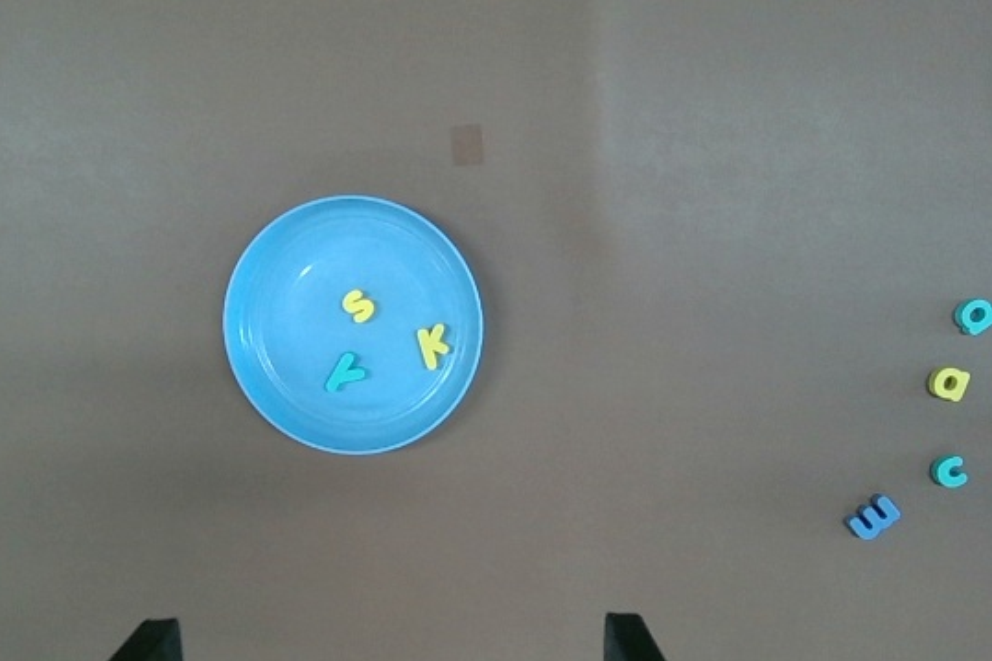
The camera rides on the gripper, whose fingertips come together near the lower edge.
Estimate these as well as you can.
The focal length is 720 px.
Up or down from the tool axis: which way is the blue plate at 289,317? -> Up
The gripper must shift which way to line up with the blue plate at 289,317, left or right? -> Left
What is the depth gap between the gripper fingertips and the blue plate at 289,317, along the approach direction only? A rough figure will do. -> 40 cm
